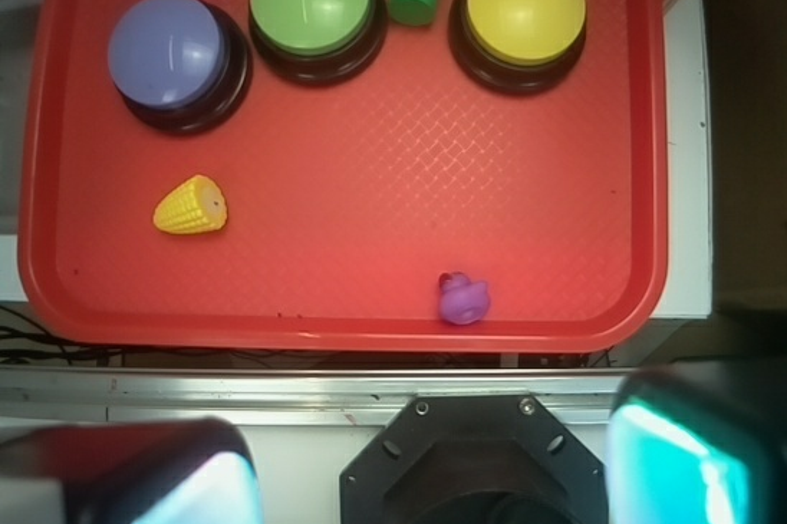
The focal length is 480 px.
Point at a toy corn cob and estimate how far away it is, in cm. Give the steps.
Position in the image: (190, 204)
Endpoints: (158, 205), (226, 205)
Apparent span = 226 - 158 = 68 px
True span ~ 3.7 cm
Depth = focal length * true span / apparent span = 480 * 3.7 / 68 = 26.1 cm
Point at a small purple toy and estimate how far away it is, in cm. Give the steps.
Position in the image: (463, 299)
Endpoints: (438, 298), (490, 298)
Apparent span = 490 - 438 = 52 px
True span ~ 3.0 cm
Depth = focal length * true span / apparent span = 480 * 3.0 / 52 = 27.7 cm
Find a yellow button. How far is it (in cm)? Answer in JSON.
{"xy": [524, 9], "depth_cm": 26.1}
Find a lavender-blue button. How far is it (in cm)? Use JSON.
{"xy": [173, 53], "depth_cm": 25.7}
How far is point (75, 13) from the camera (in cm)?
29.0
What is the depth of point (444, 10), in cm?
29.8
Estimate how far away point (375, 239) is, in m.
0.292
